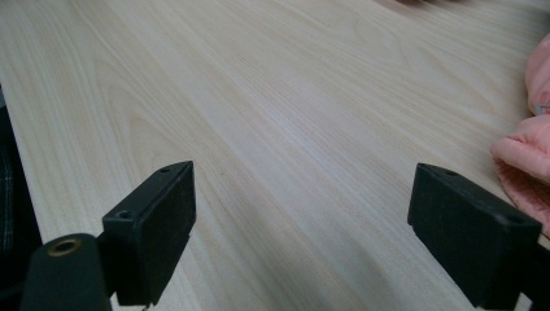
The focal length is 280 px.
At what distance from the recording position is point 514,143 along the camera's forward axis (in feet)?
0.39

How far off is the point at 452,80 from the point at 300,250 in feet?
0.47

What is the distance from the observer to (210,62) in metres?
0.21

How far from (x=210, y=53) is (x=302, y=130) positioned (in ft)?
0.33

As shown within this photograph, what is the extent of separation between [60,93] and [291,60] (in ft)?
0.55

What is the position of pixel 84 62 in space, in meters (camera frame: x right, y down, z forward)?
(-0.149, -0.074, 0.220)

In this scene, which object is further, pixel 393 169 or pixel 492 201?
pixel 393 169

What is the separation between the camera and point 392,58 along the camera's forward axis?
7.60 inches

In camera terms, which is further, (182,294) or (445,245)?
(182,294)

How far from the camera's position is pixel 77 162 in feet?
0.55

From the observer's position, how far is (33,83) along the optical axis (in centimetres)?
21.1

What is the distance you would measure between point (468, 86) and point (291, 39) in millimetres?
124

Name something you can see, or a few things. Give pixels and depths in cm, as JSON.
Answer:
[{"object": "pink glove", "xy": [528, 149], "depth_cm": 11.2}]

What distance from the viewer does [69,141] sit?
6.96 inches

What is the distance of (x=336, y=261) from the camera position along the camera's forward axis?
0.413 feet

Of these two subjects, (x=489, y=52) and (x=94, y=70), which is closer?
(x=489, y=52)

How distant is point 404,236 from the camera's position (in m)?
0.13

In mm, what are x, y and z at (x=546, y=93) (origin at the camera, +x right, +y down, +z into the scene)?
(133, -31, 137)
